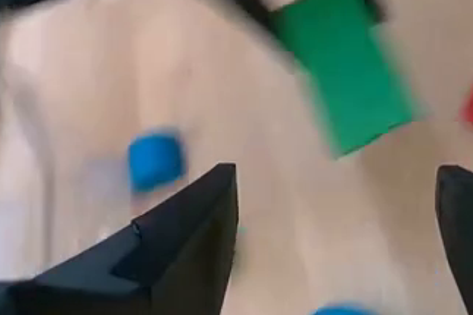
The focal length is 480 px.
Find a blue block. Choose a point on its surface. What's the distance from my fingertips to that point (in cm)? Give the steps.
Where the fingertips would meet: at (342, 191), depth ≈ 11.0 cm
Blue block: at (155, 153), depth ≈ 30.4 cm
Ahead = object depth - fingertip depth = 30.4 - 11.0 = 19.4 cm
Right of the fingertips ≈ -10.1 cm
Down from the fingertips ≈ 1.0 cm
Straight-line distance = √(ahead² + right² + down²) = √(19.4² + (-10.1)² + 1.0²) = 21.9 cm
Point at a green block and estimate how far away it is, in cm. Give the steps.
Position in the image: (363, 104)
Opposite edges: (310, 80), (384, 44)
Apparent span = √((384 - 310)² + (80 - 44)²) = 82 px
Real span ≈ 2.9 cm
Depth = focal length · real span / apparent span = 480 · 2.9 / 82 = 17.0 cm
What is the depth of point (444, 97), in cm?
27.4
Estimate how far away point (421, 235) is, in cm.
24.5
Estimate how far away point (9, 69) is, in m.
0.426
